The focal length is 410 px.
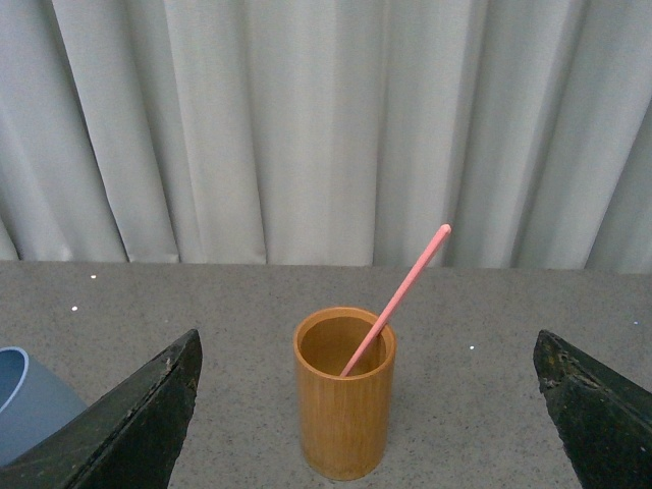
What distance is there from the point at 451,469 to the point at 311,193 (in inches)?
15.16

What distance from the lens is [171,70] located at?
0.523 m

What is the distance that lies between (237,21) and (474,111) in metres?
0.338

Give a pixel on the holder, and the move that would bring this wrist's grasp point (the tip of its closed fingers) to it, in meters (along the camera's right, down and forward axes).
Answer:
[344, 395], offset (0.006, 0.085, 0.196)

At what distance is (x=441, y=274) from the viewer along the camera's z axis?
2.041ft

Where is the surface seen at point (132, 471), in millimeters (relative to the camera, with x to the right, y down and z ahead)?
(-35, 40, 72)

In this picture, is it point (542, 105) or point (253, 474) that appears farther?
point (542, 105)

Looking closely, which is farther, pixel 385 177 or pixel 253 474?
pixel 385 177

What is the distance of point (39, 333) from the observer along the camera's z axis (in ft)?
1.672

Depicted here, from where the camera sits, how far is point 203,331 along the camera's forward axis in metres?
0.511

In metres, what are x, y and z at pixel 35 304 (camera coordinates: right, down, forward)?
(-0.406, 0.076, 0.560)

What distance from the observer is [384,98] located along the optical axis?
1.811ft

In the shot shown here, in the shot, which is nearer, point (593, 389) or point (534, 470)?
point (593, 389)

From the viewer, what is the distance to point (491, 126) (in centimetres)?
58.1

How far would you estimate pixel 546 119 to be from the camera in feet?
1.784

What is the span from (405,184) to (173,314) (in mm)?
378

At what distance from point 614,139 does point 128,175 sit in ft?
2.199

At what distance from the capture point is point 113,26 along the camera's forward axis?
477mm
